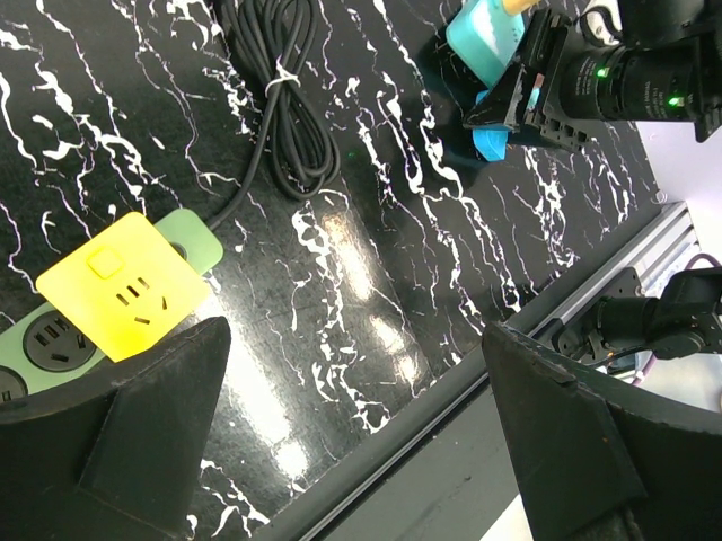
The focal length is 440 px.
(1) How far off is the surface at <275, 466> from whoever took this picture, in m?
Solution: The camera is 0.34 m from the surface at <275, 466>.
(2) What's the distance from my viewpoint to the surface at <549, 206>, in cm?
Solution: About 54 cm.
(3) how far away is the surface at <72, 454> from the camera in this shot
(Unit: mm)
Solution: Maybe 69 mm.
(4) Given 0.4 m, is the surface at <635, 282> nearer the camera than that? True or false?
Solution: False.
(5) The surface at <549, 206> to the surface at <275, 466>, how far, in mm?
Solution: Around 425 mm, point to point.
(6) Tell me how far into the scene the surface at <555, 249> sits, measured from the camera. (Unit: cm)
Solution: About 54 cm from the camera.
